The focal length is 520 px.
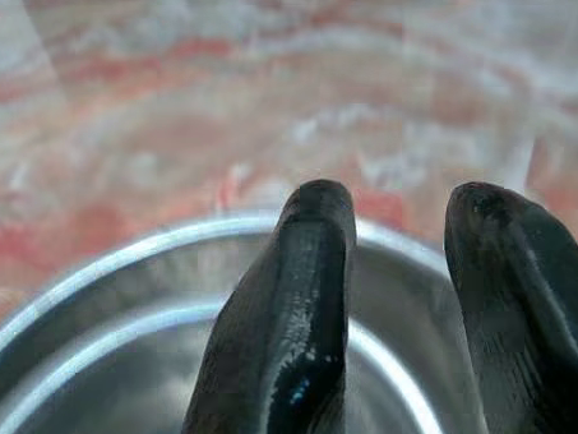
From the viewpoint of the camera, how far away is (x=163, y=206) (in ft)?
0.908

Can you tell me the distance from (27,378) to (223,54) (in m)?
0.345

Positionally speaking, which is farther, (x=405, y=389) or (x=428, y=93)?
(x=428, y=93)

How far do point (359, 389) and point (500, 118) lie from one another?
0.235 meters

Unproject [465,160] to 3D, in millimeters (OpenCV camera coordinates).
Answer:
(101, -33, 291)

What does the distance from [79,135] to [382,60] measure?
23.4 centimetres

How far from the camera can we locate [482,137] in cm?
31.0

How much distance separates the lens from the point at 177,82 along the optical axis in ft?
1.317

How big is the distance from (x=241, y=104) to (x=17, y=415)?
262 millimetres

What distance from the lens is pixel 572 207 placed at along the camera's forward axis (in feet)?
0.831

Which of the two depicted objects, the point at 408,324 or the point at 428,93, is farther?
the point at 428,93

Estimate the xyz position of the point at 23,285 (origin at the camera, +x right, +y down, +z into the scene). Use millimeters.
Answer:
(-120, 31, 239)

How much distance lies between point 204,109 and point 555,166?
22.9 centimetres

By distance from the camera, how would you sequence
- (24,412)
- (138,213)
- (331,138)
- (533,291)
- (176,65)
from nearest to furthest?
1. (533,291)
2. (24,412)
3. (138,213)
4. (331,138)
5. (176,65)

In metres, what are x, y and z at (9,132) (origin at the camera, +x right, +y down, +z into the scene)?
(-0.188, -0.057, 0.358)

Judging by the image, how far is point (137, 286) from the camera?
17.1 cm

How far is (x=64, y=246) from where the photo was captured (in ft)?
0.845

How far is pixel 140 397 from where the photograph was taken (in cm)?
16.2

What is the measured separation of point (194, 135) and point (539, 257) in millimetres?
289

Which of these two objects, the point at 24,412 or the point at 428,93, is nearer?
the point at 24,412

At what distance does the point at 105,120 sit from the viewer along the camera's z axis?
360mm

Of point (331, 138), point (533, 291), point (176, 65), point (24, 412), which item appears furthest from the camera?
point (176, 65)

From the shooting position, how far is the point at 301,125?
0.333 metres
